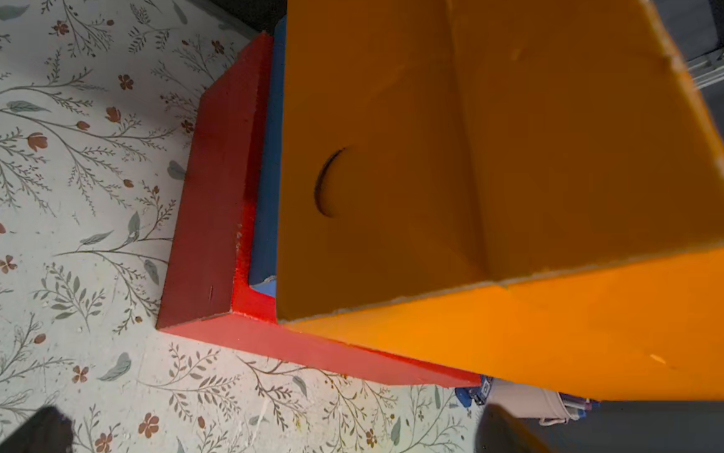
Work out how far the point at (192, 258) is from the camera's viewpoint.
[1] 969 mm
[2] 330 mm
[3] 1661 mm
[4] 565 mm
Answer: [2]
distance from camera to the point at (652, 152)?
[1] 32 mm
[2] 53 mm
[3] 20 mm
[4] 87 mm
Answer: [4]
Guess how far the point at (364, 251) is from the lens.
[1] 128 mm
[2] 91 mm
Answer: [1]
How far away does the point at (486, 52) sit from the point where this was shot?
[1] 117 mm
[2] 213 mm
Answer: [1]
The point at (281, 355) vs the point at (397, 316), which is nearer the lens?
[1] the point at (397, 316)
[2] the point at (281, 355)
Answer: [1]
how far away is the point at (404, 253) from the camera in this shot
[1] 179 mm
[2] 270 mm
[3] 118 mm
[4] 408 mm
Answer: [3]
